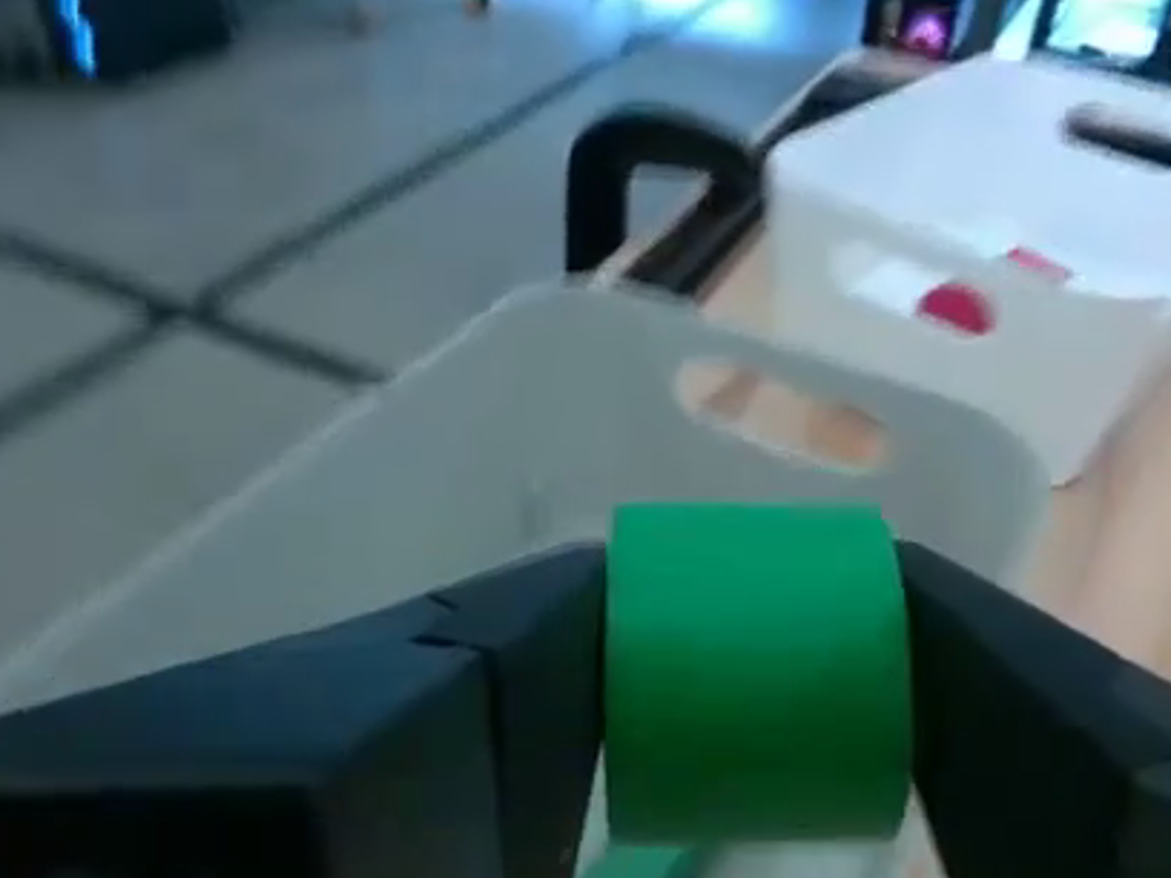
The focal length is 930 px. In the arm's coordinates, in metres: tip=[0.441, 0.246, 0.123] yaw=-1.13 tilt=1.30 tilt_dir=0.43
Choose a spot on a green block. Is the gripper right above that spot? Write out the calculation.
Green block: pixel (753, 652)
Where the gripper would land: (746, 587)
Gap right in the image ~ -0.002 m
Gap up in the image ~ -0.018 m
Image right, in the arm's axes = (cos(yaw), sin(yaw)) = (cos(-1.13), sin(-1.13)) = (0.427, -0.904)
Image up, in the arm's axes = (-sin(yaw), cos(yaw)) = (0.904, 0.427)
Move = gap right * image right + gap up * image up = -0.002 * (0.427, -0.904) + (-0.018) * (0.904, 0.427) = (-0.017, -0.006) m
Goal = tip + move = (0.441, 0.246) + (-0.017, -0.006) = (0.424, 0.240) m
Length of the move = sqrt((-0.017)**2 + (-0.006)**2) = 0.018 m
Lined up (within 0.02 m)? 0.018 < 0.02, so yes
